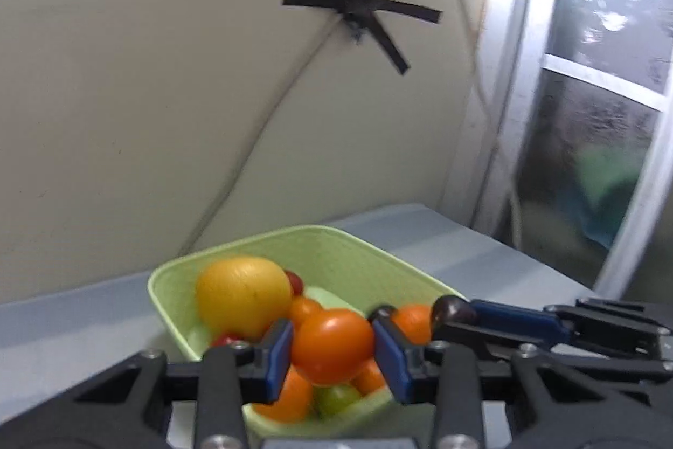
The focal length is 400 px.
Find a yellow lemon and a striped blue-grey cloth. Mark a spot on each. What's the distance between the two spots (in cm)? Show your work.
Yellow lemon: pixel (241, 295), depth: about 23.7 cm
Striped blue-grey cloth: pixel (5, 363), depth: about 20.3 cm
Gap in the image plane: about 19.0 cm
Depth gap = 23.7 - 20.3 = 3.4 cm
Distance = sqrt(gap in the image plane^2 + depth gap^2) = sqrt(19.0^2 + 3.4^2) = 19.3 cm
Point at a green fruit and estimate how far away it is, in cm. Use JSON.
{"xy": [331, 399], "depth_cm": 22.0}
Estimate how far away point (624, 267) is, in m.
0.435
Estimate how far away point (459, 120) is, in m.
0.587
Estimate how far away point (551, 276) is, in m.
0.419
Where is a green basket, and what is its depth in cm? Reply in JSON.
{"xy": [346, 273], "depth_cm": 33.7}
